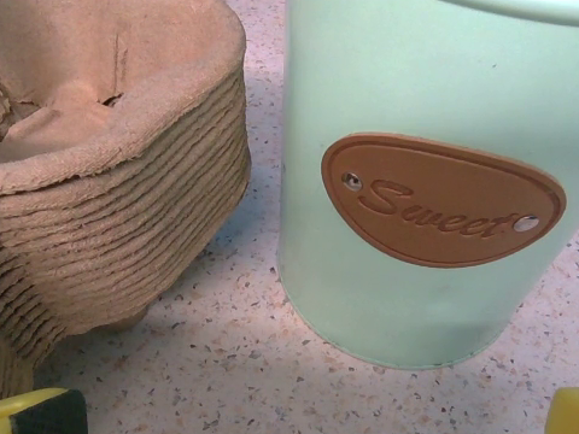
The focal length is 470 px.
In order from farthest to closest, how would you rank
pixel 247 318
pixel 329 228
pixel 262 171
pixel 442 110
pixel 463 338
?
1. pixel 262 171
2. pixel 247 318
3. pixel 463 338
4. pixel 329 228
5. pixel 442 110

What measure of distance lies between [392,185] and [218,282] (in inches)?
4.21

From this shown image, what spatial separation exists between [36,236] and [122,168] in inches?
0.94

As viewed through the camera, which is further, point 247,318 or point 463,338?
point 247,318

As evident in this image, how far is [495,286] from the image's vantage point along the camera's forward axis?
5.25 inches

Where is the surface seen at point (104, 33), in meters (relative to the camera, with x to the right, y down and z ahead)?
(-0.062, -0.061, 0.161)

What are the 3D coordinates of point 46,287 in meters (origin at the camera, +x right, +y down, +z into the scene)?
(-0.059, 0.017, 0.116)

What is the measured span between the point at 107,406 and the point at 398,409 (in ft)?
0.337

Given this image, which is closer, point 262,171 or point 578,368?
point 578,368

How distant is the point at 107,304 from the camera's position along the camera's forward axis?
0.130 meters

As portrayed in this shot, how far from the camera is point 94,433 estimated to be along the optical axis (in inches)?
6.20

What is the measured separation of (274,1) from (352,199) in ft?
0.976

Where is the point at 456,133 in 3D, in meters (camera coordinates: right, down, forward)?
(0.035, -0.017, 0.098)

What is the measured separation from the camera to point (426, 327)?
152mm

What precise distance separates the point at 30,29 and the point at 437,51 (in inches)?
5.75

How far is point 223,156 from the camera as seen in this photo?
0.145m

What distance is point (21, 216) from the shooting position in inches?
3.99

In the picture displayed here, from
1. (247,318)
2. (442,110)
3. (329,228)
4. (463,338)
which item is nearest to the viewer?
(442,110)

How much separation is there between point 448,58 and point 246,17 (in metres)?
0.296

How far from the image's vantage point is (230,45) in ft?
0.448

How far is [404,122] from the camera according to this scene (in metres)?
0.103

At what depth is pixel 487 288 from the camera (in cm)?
13.4

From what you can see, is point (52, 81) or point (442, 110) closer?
point (442, 110)
